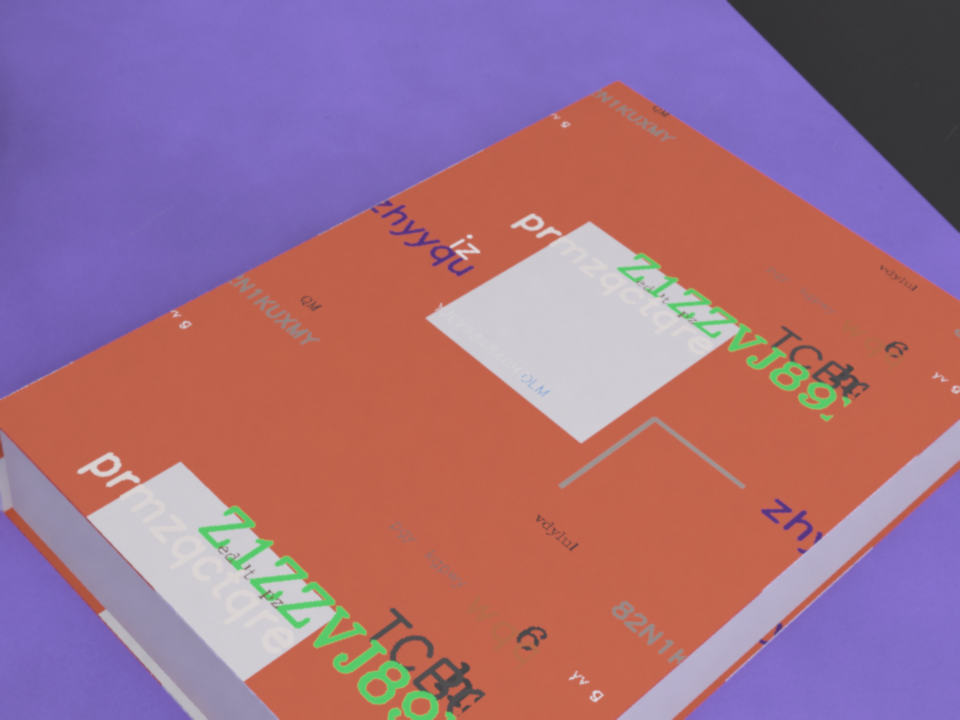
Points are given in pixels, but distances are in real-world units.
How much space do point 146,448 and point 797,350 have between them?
15.0 cm

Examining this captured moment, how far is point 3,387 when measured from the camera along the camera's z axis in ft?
1.17

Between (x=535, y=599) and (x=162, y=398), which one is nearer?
(x=535, y=599)

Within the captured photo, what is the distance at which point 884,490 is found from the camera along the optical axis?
332mm

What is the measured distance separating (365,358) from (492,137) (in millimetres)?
139

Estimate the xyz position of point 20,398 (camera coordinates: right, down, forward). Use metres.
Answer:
(-0.096, 0.008, 0.311)

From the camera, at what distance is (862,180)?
1.490 ft

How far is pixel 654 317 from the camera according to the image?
0.35 m

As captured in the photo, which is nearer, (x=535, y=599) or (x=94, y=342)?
(x=535, y=599)

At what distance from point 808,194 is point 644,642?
203mm

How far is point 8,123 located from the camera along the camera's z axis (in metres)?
0.43

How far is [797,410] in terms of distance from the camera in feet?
1.09

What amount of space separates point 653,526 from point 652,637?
2.7cm

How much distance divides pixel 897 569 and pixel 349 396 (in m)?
0.14

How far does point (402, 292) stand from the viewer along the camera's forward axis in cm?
34.7

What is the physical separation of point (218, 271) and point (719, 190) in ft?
0.44

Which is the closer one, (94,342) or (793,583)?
(793,583)

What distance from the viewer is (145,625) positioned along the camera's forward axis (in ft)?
0.99

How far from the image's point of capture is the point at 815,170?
455 millimetres

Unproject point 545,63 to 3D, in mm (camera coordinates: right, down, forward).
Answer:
(21, -95, 480)

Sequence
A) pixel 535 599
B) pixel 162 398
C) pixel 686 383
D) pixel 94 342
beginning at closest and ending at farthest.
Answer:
1. pixel 535 599
2. pixel 162 398
3. pixel 686 383
4. pixel 94 342

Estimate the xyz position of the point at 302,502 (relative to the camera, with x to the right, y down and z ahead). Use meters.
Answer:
(-0.036, 0.029, 0.300)

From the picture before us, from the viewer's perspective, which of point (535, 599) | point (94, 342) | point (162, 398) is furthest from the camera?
point (94, 342)
